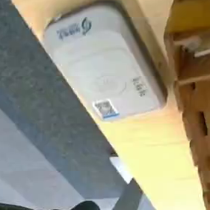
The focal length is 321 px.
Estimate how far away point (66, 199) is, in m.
2.267
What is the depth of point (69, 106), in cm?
152.7
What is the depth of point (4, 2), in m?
1.161
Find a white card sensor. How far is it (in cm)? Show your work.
Location: (105, 62)
Endpoints: (76, 8), (127, 116)
Size in the image = sqrt((127 - 76)**2 + (116 - 8)**2) = 119 px
Actual size ~ 12.2 cm
Depth = focal length * actual size / size in the image = 321 * 12.2 / 119 = 32.9 cm
